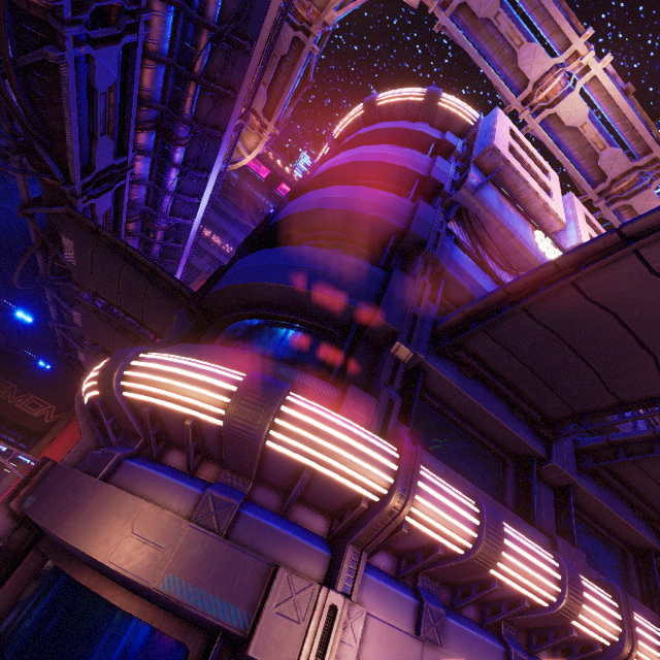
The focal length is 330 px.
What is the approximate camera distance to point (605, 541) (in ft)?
28.7

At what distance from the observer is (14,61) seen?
732 cm

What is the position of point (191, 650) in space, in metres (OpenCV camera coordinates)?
(-1.49, 3.44, 3.54)

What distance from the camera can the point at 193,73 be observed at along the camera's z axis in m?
10.0

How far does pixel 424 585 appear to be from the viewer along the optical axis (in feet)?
15.5

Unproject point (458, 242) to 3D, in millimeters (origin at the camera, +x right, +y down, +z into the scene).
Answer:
(4149, -2816, 10664)

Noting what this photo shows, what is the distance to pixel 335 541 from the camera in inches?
166

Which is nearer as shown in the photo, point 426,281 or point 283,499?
point 283,499

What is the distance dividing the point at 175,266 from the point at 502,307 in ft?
58.6

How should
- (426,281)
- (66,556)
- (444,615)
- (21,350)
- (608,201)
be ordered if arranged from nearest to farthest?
(66,556), (444,615), (426,281), (608,201), (21,350)

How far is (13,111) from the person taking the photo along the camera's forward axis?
845 centimetres

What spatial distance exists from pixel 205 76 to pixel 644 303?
1315 cm

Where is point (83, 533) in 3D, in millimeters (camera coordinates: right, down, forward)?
(-2830, 2334, 3781)

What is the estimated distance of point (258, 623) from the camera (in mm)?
3307

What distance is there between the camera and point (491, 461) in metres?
7.55

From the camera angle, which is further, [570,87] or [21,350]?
[21,350]

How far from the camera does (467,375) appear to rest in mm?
7094

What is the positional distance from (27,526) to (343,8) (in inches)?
708

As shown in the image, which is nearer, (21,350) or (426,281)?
(426,281)

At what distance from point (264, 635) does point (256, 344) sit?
427cm

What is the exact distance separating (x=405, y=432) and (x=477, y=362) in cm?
271

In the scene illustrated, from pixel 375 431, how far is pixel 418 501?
3.49 ft

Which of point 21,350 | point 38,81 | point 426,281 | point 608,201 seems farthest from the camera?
point 21,350
